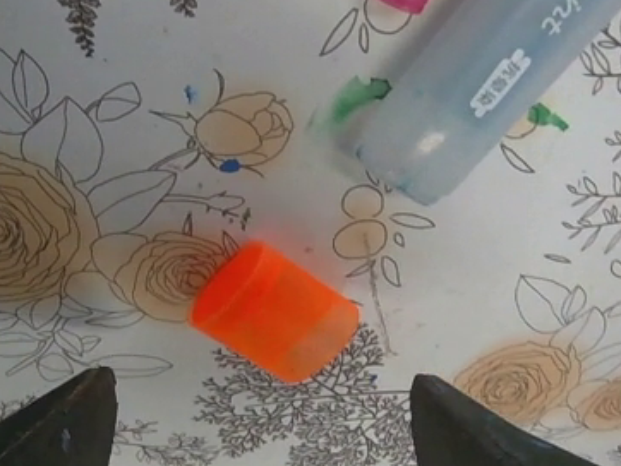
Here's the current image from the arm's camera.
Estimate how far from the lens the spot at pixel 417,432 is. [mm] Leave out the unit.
139
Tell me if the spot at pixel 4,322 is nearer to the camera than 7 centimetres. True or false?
false
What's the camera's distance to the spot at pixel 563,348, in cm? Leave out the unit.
19.2
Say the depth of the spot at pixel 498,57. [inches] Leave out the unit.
4.8
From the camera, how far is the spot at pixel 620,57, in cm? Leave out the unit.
14.3
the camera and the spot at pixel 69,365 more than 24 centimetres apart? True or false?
false
